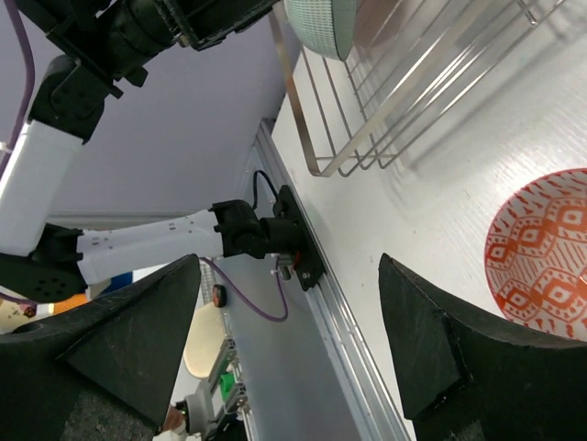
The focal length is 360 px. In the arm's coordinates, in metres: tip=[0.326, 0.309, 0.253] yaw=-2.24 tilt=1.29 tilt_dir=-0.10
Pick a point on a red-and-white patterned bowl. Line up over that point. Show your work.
Red-and-white patterned bowl: at (537, 238)
Where the gripper would land: (569, 256)
Offset right in the picture: about -0.014 m
Offset up in the picture: about 0.013 m
Picture right, in the arm's axes = (cos(yaw), sin(yaw)) = (cos(-2.24), sin(-2.24)) = (-0.620, -0.784)
Picture up, in the arm's axes = (-sin(yaw), cos(yaw)) = (0.784, -0.620)
Move = offset right * picture right + offset up * picture up = -0.014 * (-0.620, -0.784) + 0.013 * (0.784, -0.620) = (0.019, 0.003) m
Target = tip + move = (0.326, 0.309) + (0.019, 0.003) = (0.345, 0.312) m
Distance to move = sqrt(0.019^2 + 0.003^2) = 0.019 m
Lined up before moving (within 0.02 m)? 0.019 < 0.02, so yes
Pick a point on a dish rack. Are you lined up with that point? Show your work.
Dish rack: at (475, 36)
Where the gripper would land: (569, 256)
Offset right in the picture: about -0.076 m
Offset up in the picture: about 0.203 m
Picture right, in the arm's axes = (cos(yaw), sin(yaw)) = (cos(-2.24), sin(-2.24)) = (-0.620, -0.784)
Picture up, in the arm's axes = (-sin(yaw), cos(yaw)) = (0.784, -0.620)
Move = offset right * picture right + offset up * picture up = -0.076 * (-0.620, -0.784) + 0.203 * (0.784, -0.620) = (0.206, -0.066) m
Target = tip + move = (0.326, 0.309) + (0.206, -0.066) = (0.532, 0.243) m
Distance to move = sqrt(0.206^2 + (-0.066)^2) = 0.216 m
Lined up (within 0.02 m)? 0.216 >= 0.02, so no
